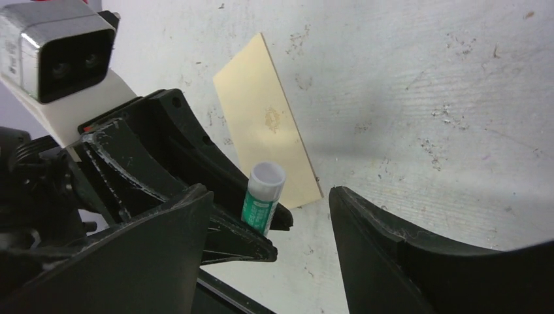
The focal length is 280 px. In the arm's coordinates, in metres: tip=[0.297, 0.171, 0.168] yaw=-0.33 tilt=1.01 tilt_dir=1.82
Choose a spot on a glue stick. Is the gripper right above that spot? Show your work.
Glue stick: at (268, 176)
Spot straight below the gripper: (269, 191)
Gap right in the image ≈ -0.001 m
Gap up in the image ≈ 0.008 m
Image right, in the arm's axes = (cos(yaw), sin(yaw)) = (cos(-0.33), sin(-0.33)) = (0.946, -0.324)
Image up, in the arm's axes = (-sin(yaw), cos(yaw)) = (0.324, 0.946)
Move = gap right × image right + gap up × image up = -0.001 × (0.946, -0.324) + 0.008 × (0.324, 0.946) = (0.002, 0.008) m
Target = tip + move = (0.297, 0.171) + (0.002, 0.008) = (0.299, 0.179) m
Distance to move = √(0.002² + 0.008²) = 0.008 m
Lined up (within 0.02 m)? 0.008 < 0.02, so yes
